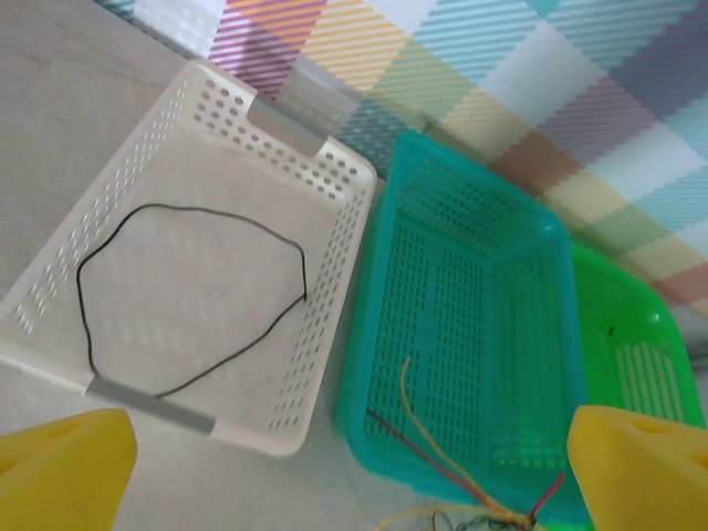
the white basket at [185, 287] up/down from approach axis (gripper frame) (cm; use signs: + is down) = 11.4
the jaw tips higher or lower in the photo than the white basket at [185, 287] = lower
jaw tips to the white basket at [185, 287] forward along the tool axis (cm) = 27.3
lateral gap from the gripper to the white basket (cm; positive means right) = -14.5
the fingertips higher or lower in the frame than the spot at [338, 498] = higher
